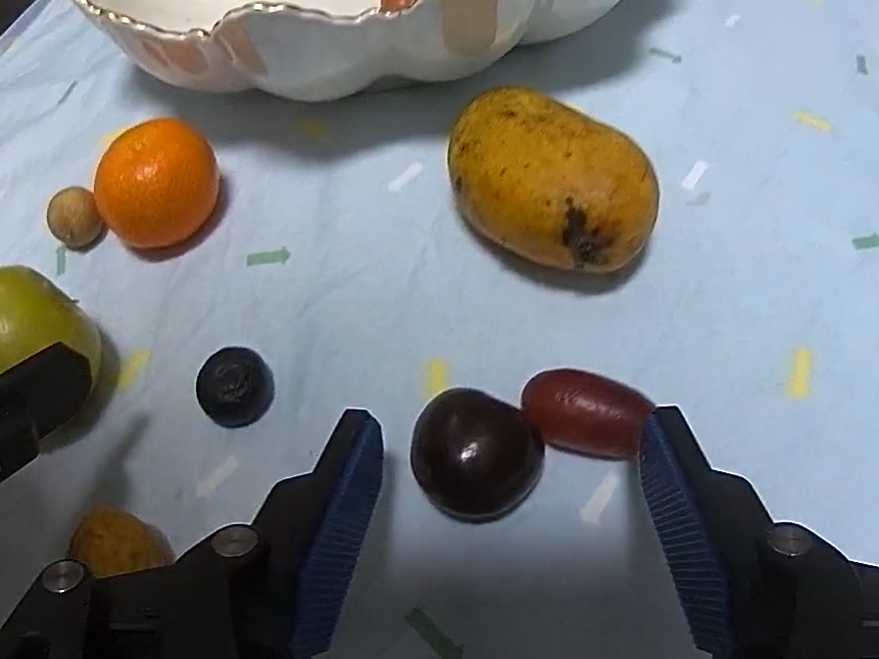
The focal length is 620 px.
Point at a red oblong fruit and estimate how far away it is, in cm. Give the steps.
Location: (586, 411)
Edge pixels: (572, 454), (596, 373)
Apparent size = √((596 - 572)² + (454 - 373)²) = 84 px
Actual size ≈ 1.9 cm
Distance from the camera = focal length · actual size / apparent size = 620 · 1.9 / 84 = 14.0 cm
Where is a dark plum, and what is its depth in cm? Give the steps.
Location: (476, 451)
Edge pixels: (414, 430), (535, 487)
Apparent size = √((535 - 414)² + (487 - 430)²) = 134 px
Actual size ≈ 2.9 cm
Distance from the camera = focal length · actual size / apparent size = 620 · 2.9 / 134 = 13.4 cm
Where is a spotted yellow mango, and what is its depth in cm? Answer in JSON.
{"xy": [550, 178], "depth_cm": 15.3}
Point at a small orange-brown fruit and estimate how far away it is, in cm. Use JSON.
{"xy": [116, 541], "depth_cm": 10.7}
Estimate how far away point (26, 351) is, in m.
0.12
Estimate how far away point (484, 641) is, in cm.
11.4
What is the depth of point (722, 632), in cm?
6.5
